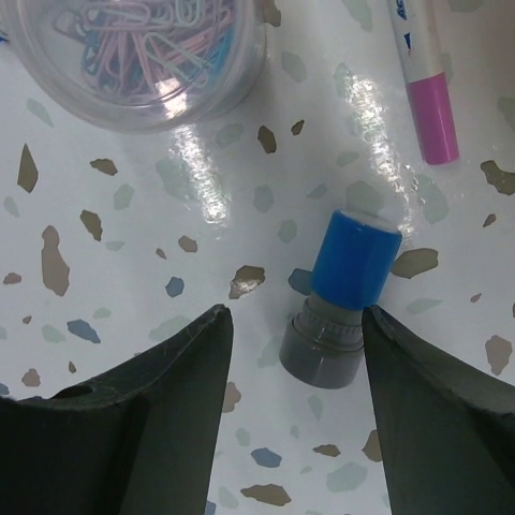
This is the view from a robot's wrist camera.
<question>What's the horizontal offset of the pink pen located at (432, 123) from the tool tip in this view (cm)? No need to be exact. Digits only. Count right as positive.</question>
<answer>5</answer>
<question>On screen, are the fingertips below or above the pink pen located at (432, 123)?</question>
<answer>below</answer>
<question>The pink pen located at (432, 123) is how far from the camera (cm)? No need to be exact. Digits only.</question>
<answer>15</answer>
